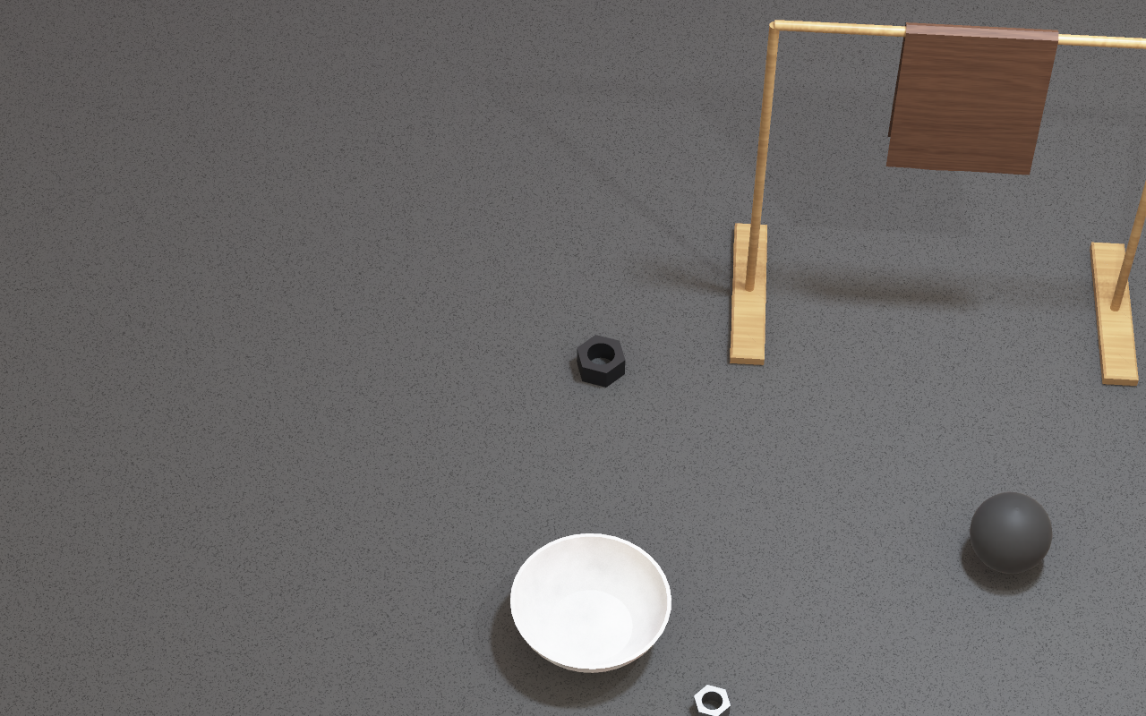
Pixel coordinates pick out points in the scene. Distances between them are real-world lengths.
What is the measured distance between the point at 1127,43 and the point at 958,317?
34.7cm

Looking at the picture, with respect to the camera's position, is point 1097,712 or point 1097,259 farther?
point 1097,259

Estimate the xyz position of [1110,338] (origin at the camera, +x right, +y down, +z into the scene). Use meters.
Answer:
(0.476, -0.017, 2.091)

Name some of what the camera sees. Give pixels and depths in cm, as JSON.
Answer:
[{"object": "ball", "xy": [1011, 532], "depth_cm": 190.0}]

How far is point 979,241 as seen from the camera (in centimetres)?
218.0

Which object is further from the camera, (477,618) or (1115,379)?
(1115,379)

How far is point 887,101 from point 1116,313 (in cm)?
33.2

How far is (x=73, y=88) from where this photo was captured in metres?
2.30

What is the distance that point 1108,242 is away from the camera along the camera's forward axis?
218.0 cm

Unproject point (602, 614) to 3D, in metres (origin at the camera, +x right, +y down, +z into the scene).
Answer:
(0.024, 0.208, 1.916)

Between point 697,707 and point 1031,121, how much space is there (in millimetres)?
549

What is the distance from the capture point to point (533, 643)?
1.85m

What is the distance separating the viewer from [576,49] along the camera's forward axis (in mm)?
2337

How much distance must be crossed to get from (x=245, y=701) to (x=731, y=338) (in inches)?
21.29

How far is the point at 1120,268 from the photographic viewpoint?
2.14 meters

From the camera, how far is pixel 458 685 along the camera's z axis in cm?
187.9

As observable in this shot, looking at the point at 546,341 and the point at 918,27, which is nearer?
the point at 918,27

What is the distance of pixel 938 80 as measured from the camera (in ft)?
6.24
